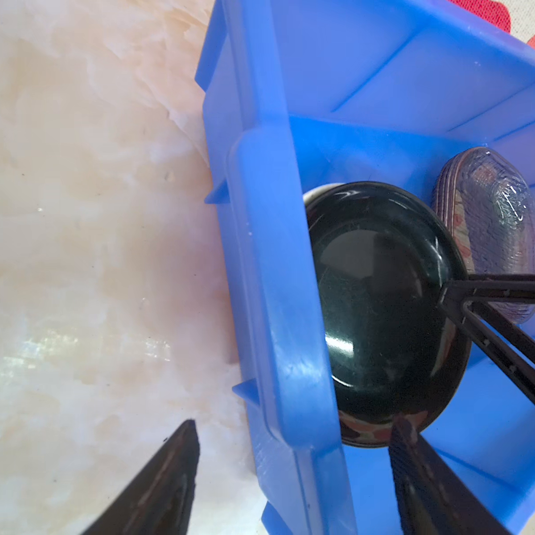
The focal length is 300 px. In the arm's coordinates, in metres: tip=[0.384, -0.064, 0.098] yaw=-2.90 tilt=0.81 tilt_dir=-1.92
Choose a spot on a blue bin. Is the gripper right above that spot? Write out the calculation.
Blue bin: at (273, 277)
Going straight down, the gripper lands at: (293, 435)
Offset right in the picture ≈ -0.012 m
Offset up in the picture ≈ 0.045 m
Picture right, in the arm's axes = (cos(yaw), sin(yaw)) = (cos(-2.90), sin(-2.90)) = (-0.971, -0.239)
Picture up, in the arm's axes = (-sin(yaw), cos(yaw)) = (0.239, -0.971)
Move = offset right × picture right + offset up × picture up = -0.012 × (-0.971, -0.239) + 0.045 × (0.239, -0.971) = (0.022, -0.041) m
Goal = tip + move = (0.384, -0.064) + (0.022, -0.041) = (0.406, -0.105) m
Distance to move = √(0.022² + (-0.041)²) = 0.047 m
Lined up (within 0.02 m)? 0.047 ≥ 0.02, so no
